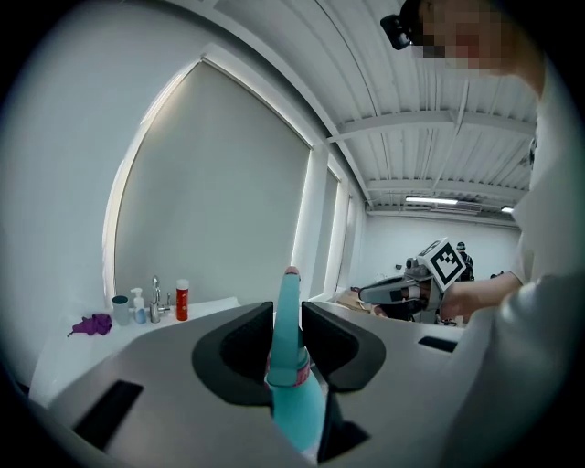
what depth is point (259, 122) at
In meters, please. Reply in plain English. Seen from the camera, point (259, 122) lies at a depth of 0.969 meters.
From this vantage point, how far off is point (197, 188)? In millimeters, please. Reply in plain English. The distance from the camera to point (197, 188) is 726 millimeters.
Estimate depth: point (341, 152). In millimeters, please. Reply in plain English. The z-distance from the camera to point (341, 152) is 1893 millimeters.
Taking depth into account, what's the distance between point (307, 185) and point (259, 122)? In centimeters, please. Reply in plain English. The direct distance between point (307, 185) and point (259, 122) works out to 83.3 centimeters.
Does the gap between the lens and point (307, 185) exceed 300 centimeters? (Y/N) N
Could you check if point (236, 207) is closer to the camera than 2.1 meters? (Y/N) Y
